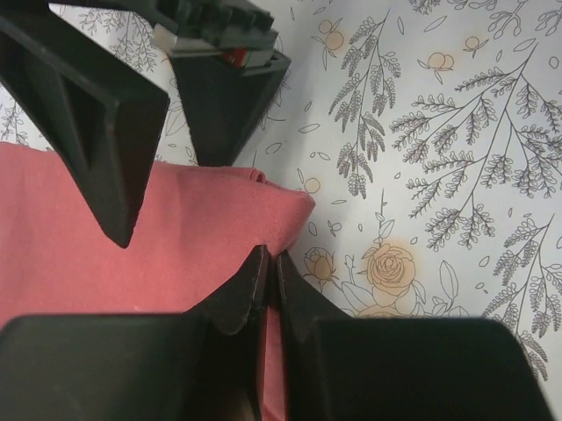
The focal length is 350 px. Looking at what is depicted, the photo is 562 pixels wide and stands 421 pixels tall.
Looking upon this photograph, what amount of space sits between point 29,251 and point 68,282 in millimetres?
36

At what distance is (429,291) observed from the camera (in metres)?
0.186

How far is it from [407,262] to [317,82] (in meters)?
0.118

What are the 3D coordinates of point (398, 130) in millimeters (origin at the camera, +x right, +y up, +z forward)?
(71, 48, 195)

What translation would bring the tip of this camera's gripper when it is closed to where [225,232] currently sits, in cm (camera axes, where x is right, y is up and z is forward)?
(-2.1, 0.9, 1.1)

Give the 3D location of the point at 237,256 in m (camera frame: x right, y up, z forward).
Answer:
(-0.017, -0.019, 0.156)

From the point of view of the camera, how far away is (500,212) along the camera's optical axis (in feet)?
0.593

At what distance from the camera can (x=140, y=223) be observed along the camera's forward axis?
192 mm

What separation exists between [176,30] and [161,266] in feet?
0.396

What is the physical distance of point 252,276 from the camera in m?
0.108

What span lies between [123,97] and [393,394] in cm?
9.6

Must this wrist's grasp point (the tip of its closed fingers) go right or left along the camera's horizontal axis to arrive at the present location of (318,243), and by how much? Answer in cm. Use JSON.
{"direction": "right", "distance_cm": 2.7}

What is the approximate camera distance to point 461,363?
31mm

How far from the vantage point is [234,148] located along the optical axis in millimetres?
199

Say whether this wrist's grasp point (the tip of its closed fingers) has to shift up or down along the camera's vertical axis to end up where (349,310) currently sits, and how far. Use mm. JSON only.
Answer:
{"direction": "down", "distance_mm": 37}

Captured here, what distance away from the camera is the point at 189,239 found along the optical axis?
17.6 cm

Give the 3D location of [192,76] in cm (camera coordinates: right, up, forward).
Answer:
(-4.5, 7.6, 19.0)

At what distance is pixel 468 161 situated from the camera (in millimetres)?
186

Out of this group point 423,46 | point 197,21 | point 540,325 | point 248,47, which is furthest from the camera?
point 423,46

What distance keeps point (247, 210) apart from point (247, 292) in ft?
0.199

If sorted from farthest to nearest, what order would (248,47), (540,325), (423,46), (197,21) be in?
(423,46) → (540,325) → (248,47) → (197,21)

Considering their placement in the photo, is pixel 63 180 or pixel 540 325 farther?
pixel 63 180

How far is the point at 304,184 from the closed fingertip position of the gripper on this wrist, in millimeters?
69

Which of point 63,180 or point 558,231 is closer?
point 558,231

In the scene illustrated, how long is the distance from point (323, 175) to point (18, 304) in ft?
0.678

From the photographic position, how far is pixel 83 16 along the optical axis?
25.1cm
